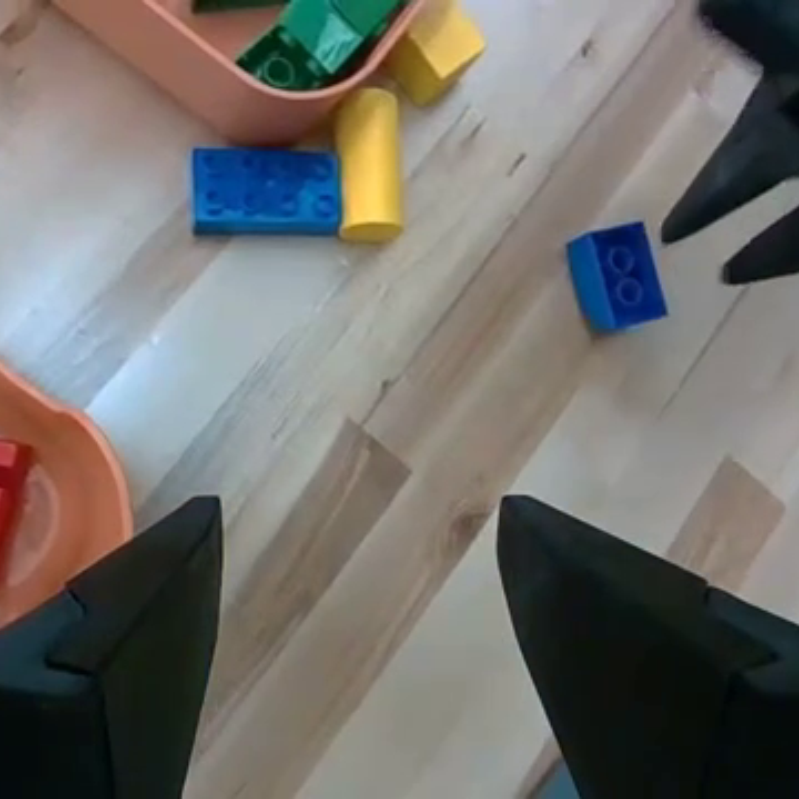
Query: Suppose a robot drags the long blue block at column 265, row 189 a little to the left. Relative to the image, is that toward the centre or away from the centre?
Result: away from the centre
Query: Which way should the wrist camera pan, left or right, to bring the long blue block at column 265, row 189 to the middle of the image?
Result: left
